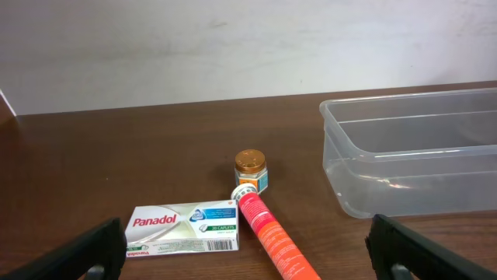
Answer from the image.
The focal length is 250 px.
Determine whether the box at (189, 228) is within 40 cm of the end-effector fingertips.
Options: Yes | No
Yes

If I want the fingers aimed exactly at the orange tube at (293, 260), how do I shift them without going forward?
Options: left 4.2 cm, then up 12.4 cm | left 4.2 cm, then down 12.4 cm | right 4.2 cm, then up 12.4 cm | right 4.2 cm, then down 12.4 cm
right 4.2 cm, then down 12.4 cm

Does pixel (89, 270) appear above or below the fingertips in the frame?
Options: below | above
below

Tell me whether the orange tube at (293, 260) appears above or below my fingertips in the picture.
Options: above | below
below

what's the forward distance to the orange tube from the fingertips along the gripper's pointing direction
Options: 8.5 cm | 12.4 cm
8.5 cm

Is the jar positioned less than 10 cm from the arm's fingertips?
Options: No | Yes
No

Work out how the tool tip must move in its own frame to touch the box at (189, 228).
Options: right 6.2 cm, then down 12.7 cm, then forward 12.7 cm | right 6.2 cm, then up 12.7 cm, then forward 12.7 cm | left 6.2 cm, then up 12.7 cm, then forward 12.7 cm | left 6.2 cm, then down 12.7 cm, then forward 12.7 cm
left 6.2 cm, then down 12.7 cm, then forward 12.7 cm

